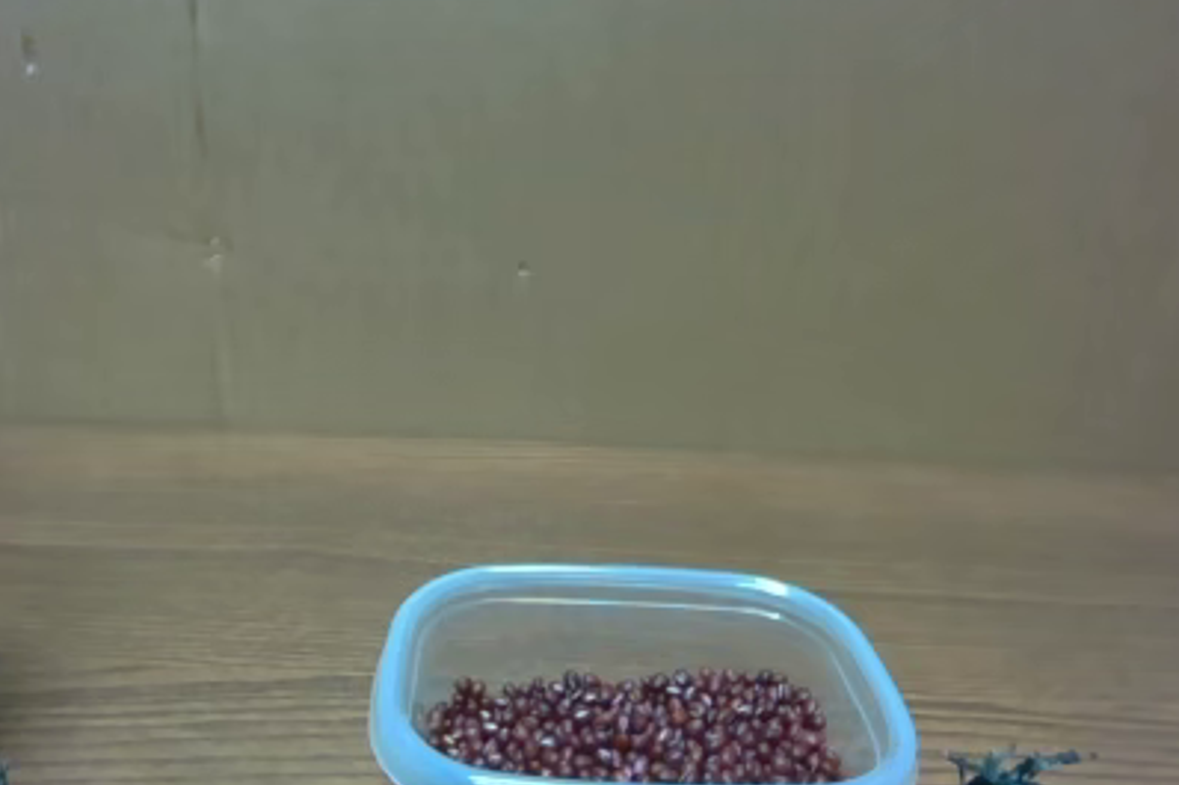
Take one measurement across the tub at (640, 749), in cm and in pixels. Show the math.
Physical span ≈ 15.3 cm
Endpoints: (371, 749), (916, 749)
Span in pixels = 916 - 371 = 545 px
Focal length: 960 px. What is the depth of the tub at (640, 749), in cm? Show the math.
Depth = focal length · physical span / span in pixels = 960 · 15.3 / 545 = 27.0 cm
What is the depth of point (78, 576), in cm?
46.7
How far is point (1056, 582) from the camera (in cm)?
49.4
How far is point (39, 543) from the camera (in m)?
0.495
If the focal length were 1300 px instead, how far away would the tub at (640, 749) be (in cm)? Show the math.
Depth = focal length · physical span / span in pixels = 1300 · 15.3 / 545 = 36.5 cm
